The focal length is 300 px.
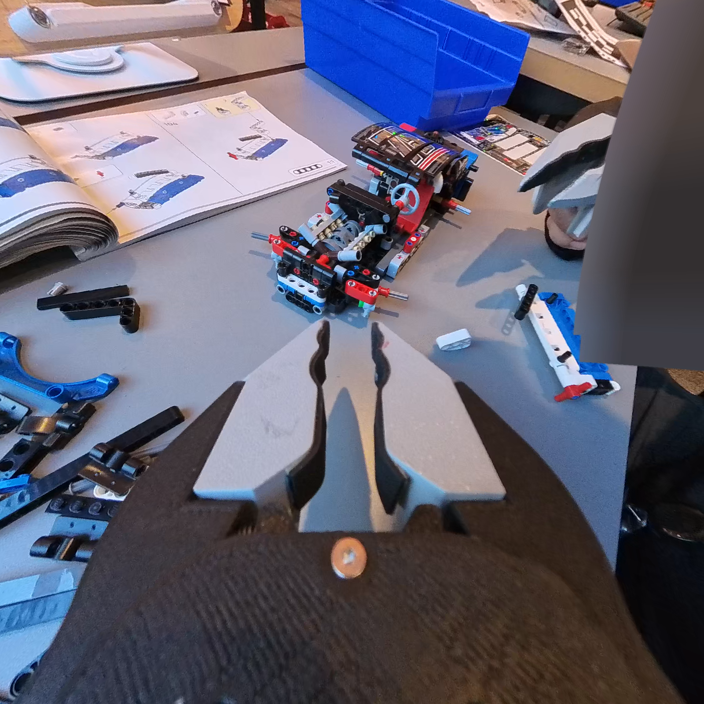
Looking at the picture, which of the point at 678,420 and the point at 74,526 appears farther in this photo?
the point at 678,420

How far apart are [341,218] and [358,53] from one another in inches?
14.41

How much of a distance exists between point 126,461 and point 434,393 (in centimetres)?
14.1

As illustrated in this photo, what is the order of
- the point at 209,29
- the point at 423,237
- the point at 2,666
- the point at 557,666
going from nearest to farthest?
the point at 557,666, the point at 2,666, the point at 423,237, the point at 209,29

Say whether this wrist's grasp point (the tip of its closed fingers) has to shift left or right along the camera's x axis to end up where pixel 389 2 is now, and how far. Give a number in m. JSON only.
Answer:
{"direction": "right", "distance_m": 0.067}

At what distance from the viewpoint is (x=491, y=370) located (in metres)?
0.216

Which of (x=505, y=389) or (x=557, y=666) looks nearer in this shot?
(x=557, y=666)

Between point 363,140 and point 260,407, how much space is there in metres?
0.234

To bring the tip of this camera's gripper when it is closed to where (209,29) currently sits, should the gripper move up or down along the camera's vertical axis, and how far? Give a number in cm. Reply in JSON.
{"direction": "up", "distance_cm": 37.3}

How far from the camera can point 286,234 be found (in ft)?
0.722

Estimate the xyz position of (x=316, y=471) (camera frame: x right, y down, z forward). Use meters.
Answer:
(-0.009, 0.030, 0.075)

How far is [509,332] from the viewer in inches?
9.46

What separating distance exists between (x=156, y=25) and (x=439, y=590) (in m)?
0.502

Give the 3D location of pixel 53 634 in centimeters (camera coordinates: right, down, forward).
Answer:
(-11.4, 10.8, 11.2)

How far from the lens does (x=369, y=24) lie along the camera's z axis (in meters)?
0.382

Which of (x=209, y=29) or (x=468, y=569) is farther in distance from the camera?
(x=209, y=29)

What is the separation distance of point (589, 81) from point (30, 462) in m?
0.785

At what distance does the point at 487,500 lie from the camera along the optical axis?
0.063 m

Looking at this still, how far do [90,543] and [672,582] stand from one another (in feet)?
1.166

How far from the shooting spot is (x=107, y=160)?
266mm

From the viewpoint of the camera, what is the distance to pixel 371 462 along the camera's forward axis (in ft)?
0.550

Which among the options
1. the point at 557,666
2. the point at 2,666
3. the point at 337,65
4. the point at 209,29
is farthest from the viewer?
the point at 337,65

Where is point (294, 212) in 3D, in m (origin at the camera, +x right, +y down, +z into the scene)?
(-0.055, -0.133, 0.281)

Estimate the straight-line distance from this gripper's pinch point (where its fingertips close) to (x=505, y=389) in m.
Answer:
0.130

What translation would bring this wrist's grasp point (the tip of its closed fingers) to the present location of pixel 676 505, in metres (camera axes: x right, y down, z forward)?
(0.263, 0.139, 0.087)

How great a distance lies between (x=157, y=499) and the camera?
0.062 metres

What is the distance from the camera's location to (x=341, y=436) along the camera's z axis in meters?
0.172
